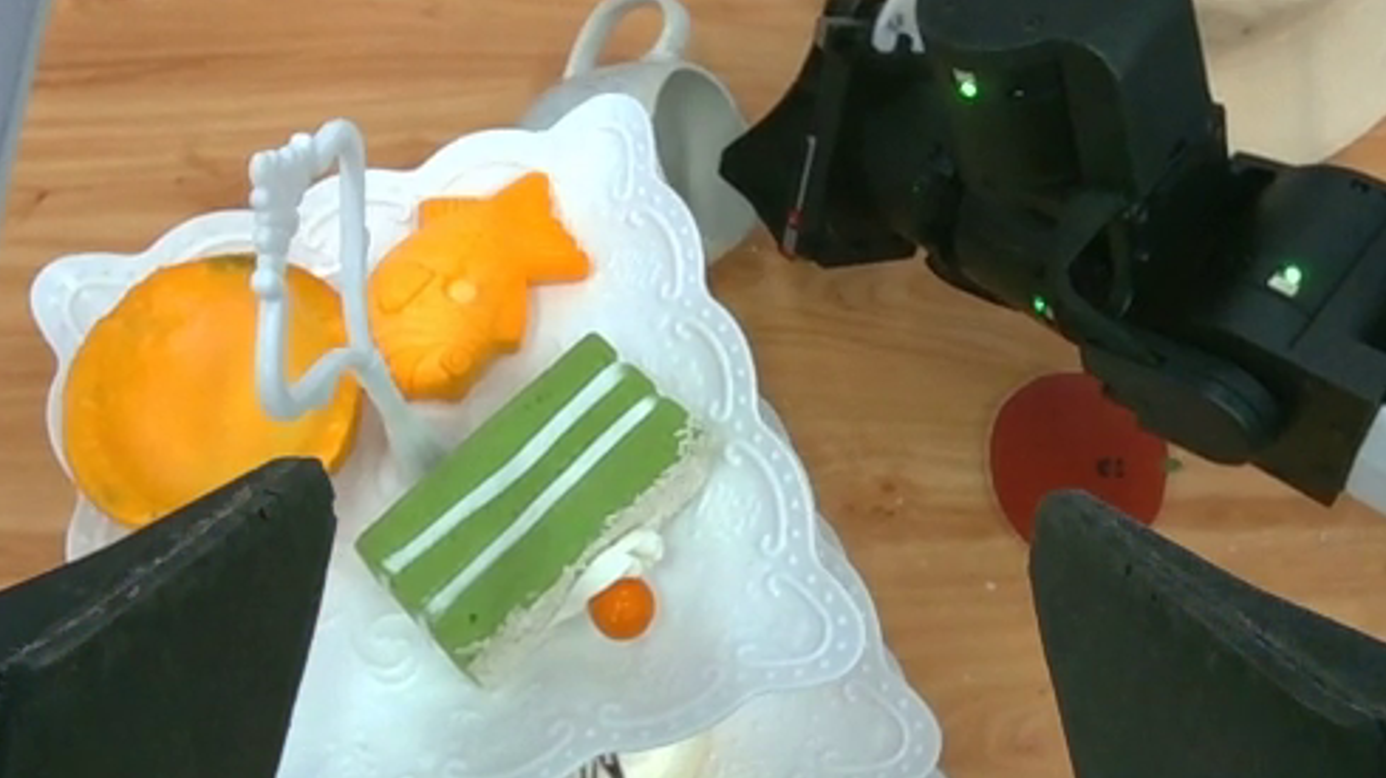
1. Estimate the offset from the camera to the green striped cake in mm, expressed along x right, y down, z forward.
-29, 29, 243
